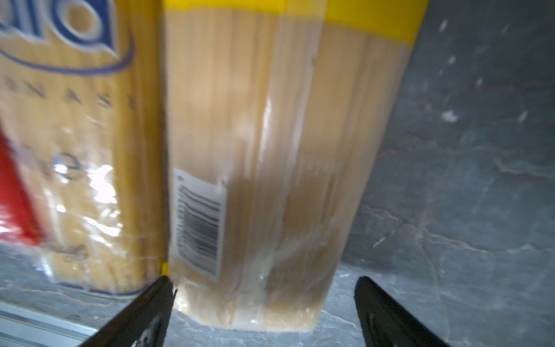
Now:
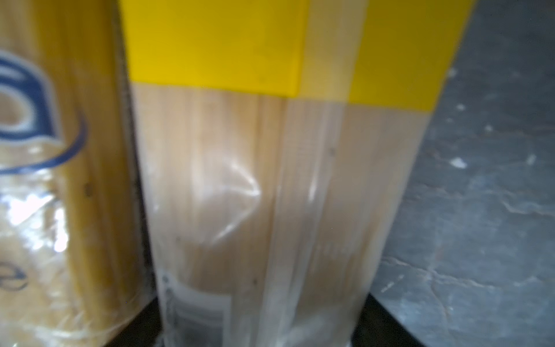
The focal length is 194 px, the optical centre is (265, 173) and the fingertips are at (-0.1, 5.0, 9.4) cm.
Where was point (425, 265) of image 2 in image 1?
[416, 221]
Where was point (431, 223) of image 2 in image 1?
[422, 177]
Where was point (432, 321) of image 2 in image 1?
[423, 283]
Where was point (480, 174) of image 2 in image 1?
[471, 129]
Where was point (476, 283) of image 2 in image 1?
[468, 246]
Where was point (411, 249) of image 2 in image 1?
[403, 203]
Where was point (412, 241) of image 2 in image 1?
[404, 195]
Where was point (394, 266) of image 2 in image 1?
[386, 219]
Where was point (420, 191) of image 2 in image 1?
[412, 143]
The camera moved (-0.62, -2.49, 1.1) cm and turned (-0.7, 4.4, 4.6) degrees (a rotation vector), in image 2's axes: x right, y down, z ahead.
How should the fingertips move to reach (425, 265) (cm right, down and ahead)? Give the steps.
Same point in image 1: (416, 221)
Lens distortion: small
Corrected for the turn = (416, 221) rotated by (0.7, -4.4, -4.6) degrees = (396, 205)
Parallax in y = 205 − 265 = -60 px
Pixels from centre = 205 − 173 = 32 px
Depth = (focal length × move down − pixels from centre × move ahead) / parallax = (194 × (-2.49) − 32 × 1.1) / (-60) = (-483.06 − 35.2) / (-60) = -518.26 / (-60) = 8.6 cm
Right of the camera ≈ 7.1 cm
Down from the camera ≈ 3.8 cm
From the fingertips = (right, down, depth) − fingertips = (7.1, 3.8, 8.6) − (-0.1, 5.0, 9.4) = (7.2, -1.2, -0.8) cm
Between the fingers? no
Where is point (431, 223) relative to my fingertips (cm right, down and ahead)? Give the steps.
Same point in image 1: (422, 177)
Lens distortion: small
Corrected for the turn = (422, 177) rotated by (0.7, -4.4, -4.6) degrees = (399, 163)
Parallax in y = 163 − 223 = -60 px
Pixels from centre = 163 − 173 = -10 px
Depth = (focal length × move down − pixels from centre × move ahead) / parallax = (194 × (-2.49) − (-10) × 1.1) / (-60) = (-483.06 − (-11)) / (-60) = -472.06 / (-60) = 7.9 cm
Right of the camera = (x − centre x) × depth / focal length = (431 − 265) × 7.9 / 194 = 6.8 cm
Down from the camera = (y − centre y) × depth / focal length = (223 − 173) × 7.9 / 194 = 2.0 cm
From the fingertips = (right, down, depth) − fingertips = (6.8, 2.0, 7.9) − (-0.1, 5.0, 9.4) = (6.9, -3.0, -1.5) cm
Between the fingers? no
